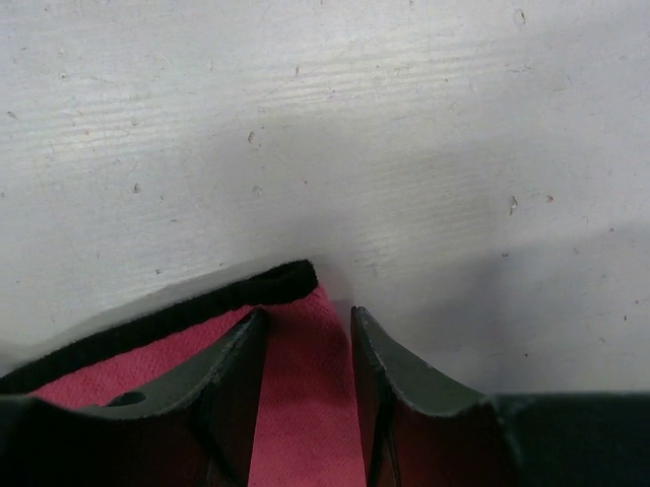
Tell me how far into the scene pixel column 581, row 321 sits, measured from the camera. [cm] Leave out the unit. 16.9
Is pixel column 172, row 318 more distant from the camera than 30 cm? No.
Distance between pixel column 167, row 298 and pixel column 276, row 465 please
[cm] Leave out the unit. 8.6
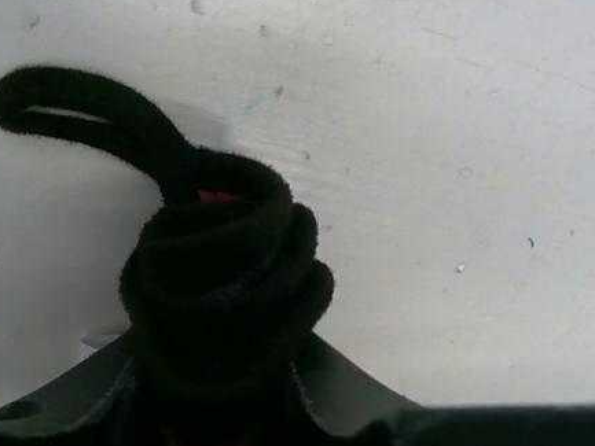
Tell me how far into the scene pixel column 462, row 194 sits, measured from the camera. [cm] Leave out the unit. 17.6
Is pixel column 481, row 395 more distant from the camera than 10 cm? Yes.
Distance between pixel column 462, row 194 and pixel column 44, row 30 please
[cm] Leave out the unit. 13.0
